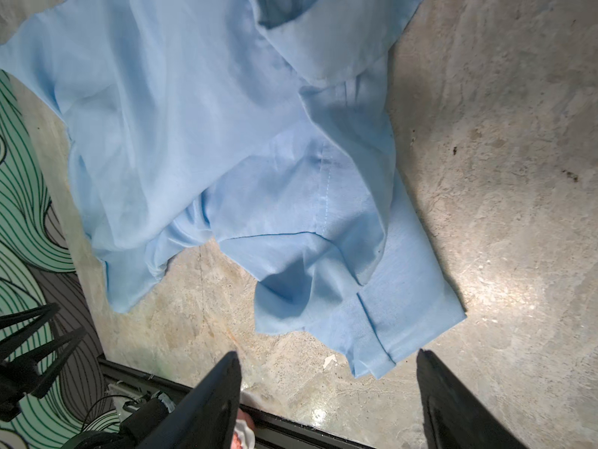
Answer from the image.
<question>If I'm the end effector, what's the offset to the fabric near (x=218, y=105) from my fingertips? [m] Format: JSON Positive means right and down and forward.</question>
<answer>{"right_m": -0.071, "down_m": -0.077, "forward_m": 0.123}</answer>
